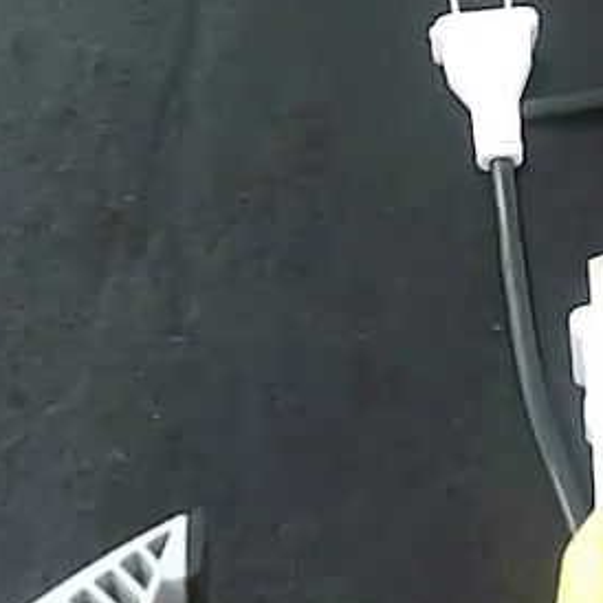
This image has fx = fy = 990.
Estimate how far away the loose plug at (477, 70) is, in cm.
22.4
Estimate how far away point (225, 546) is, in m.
0.18
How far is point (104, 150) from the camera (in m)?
0.23
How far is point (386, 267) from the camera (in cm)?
20.6
